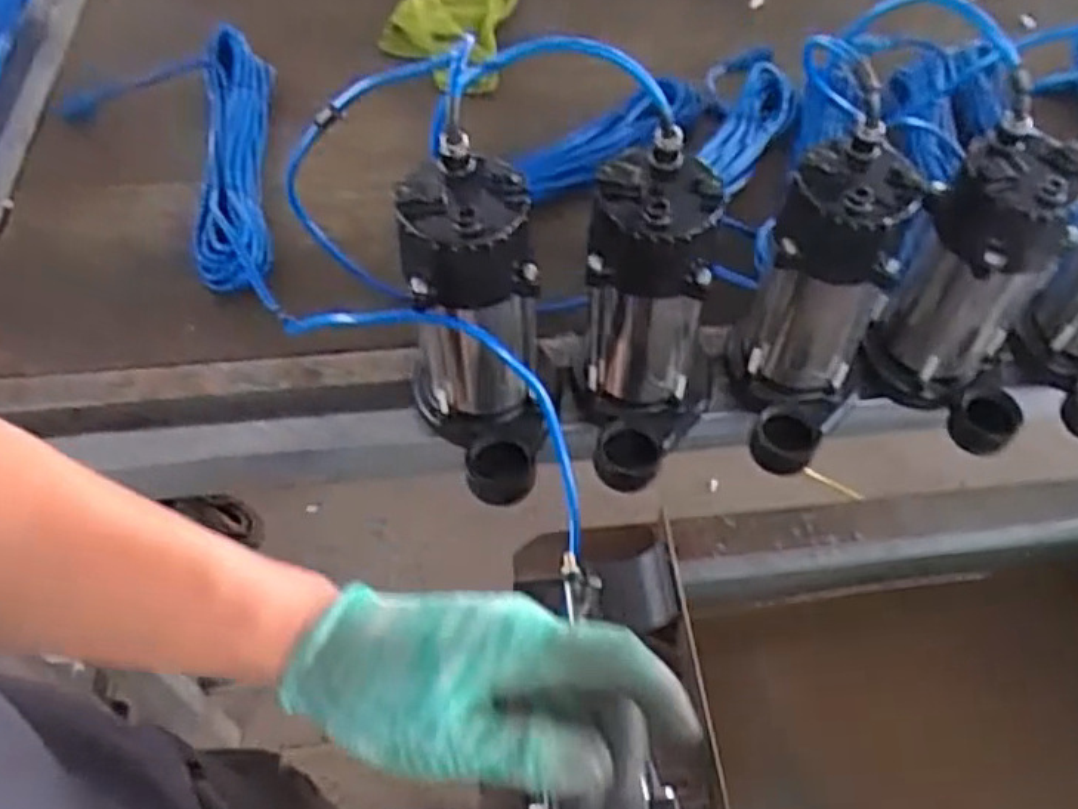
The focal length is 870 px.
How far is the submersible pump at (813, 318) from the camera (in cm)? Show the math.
Endpoints: (878, 120), (755, 463)
True span ≈ 28.5 cm
Span in pixels = √((878 − 755)² + (463 − 120)²) = 364 px
Depth = focal length × true span ÷ span in pixels = 870 × 28.5 ÷ 364 = 68.1 cm
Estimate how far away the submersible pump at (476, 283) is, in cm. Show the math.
Endpoints: (457, 131), (497, 505)
True span ≈ 28.2 cm
Span in pixels = √((497 − 457)² + (505 − 131)²) = 376 px
Depth = focal length × true span ÷ span in pixels = 870 × 28.2 ÷ 376 = 65.2 cm
